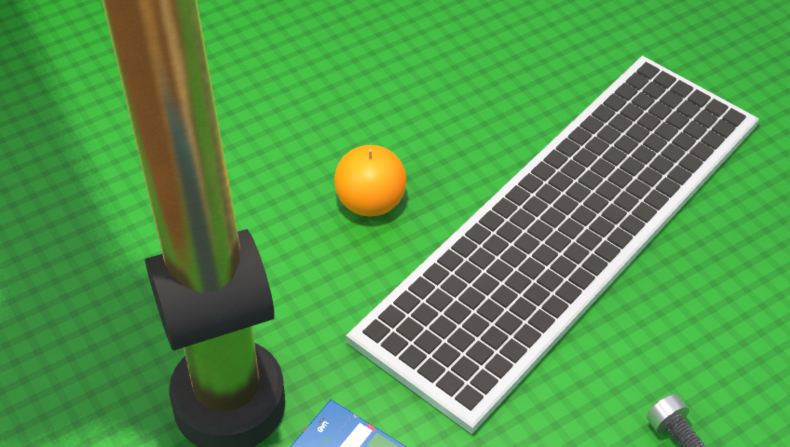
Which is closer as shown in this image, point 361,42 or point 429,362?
point 429,362

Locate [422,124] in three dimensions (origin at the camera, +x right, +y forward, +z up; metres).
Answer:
(0.026, 1.171, 0.093)

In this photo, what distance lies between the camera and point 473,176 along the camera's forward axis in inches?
44.50

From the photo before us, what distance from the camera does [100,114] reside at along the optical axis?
46.22 inches

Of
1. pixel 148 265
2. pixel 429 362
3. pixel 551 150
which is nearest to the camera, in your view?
pixel 148 265

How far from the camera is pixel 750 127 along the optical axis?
1.156 meters

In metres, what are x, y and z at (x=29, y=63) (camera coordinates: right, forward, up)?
(-0.357, 1.216, 0.156)

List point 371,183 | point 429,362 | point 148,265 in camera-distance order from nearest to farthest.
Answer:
point 148,265, point 429,362, point 371,183

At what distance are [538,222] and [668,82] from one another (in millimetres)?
221

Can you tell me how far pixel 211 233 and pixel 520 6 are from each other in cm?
59.2

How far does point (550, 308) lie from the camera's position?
1.018 meters

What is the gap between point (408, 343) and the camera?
0.996 metres

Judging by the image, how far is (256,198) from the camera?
1.110 metres

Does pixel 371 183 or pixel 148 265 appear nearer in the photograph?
pixel 148 265

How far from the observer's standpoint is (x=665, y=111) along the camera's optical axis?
1.162 metres

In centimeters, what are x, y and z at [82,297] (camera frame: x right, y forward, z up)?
(-26.1, 104.0, -6.2)

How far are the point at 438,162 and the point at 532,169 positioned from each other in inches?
3.46

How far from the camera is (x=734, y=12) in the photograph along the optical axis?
127.6cm

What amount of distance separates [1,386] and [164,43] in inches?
16.40

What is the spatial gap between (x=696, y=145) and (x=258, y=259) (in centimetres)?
48.3

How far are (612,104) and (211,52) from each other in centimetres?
39.5

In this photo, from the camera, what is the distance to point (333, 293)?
41.16 inches
